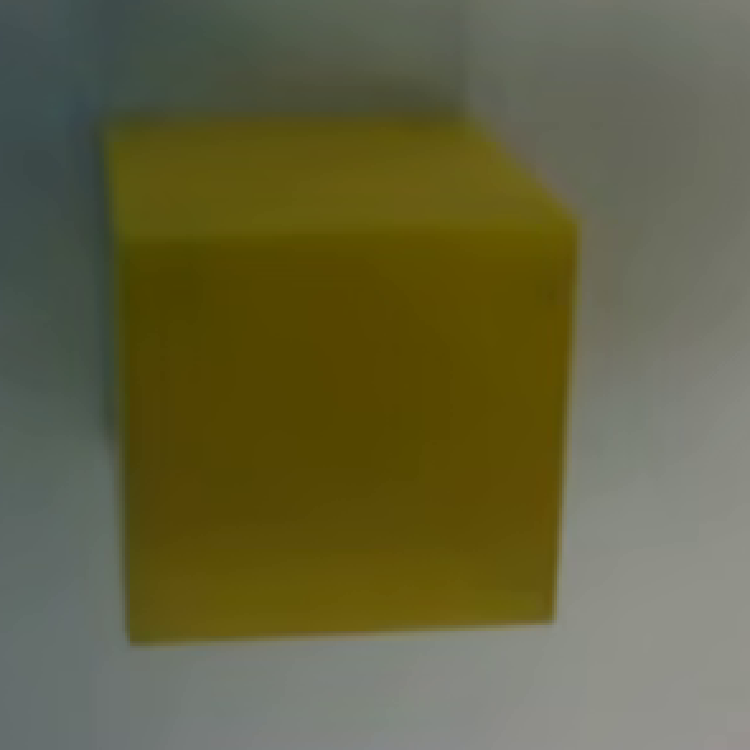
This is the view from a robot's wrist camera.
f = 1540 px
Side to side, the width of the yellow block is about 4 cm.
